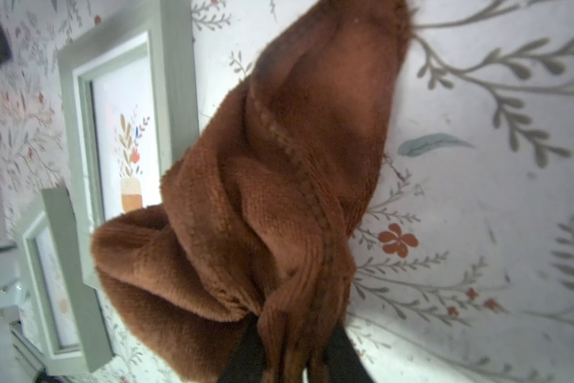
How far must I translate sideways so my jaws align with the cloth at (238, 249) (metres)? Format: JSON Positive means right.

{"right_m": -0.022}

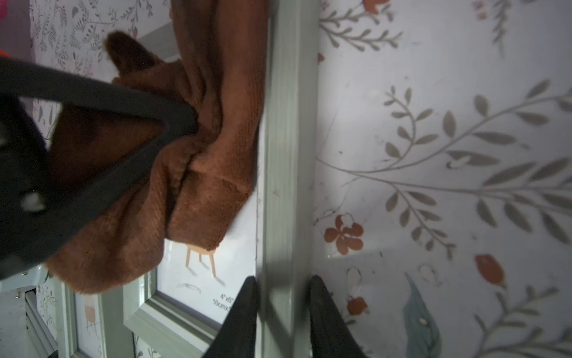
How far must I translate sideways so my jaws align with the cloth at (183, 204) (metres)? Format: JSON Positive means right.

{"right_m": -0.048}

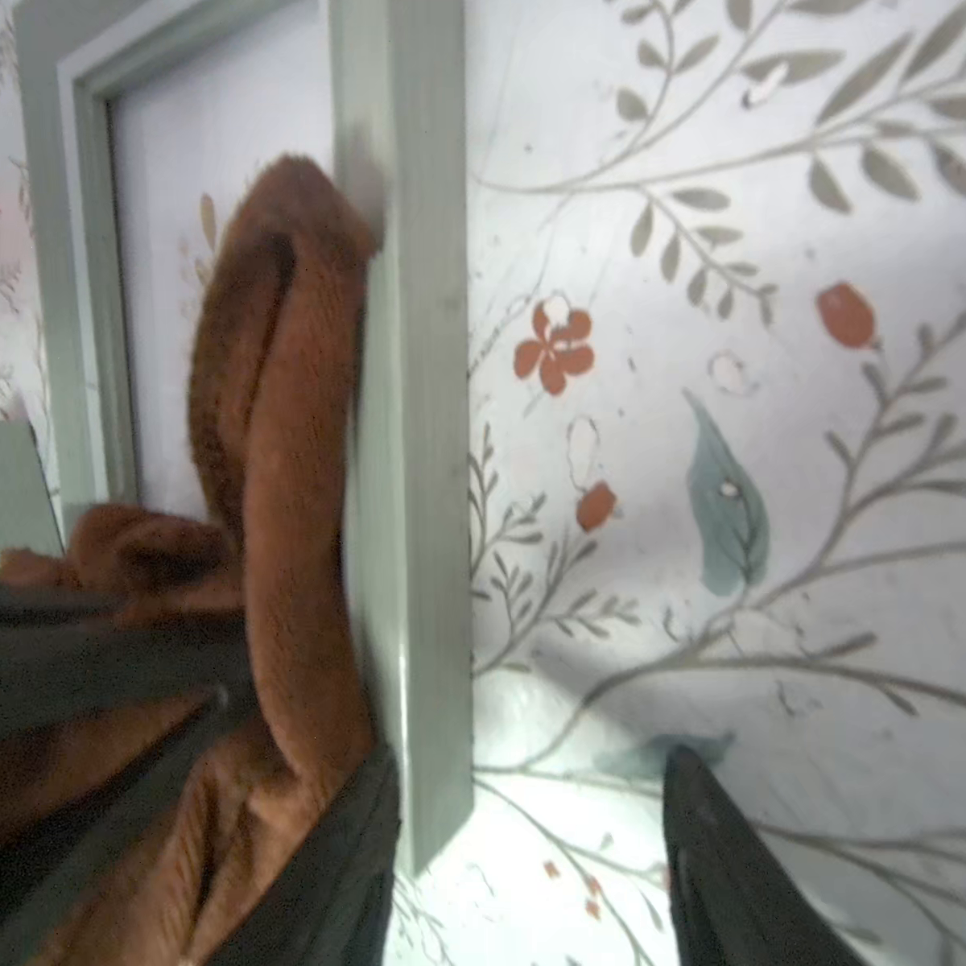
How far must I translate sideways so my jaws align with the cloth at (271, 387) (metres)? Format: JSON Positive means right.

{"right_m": -0.047}

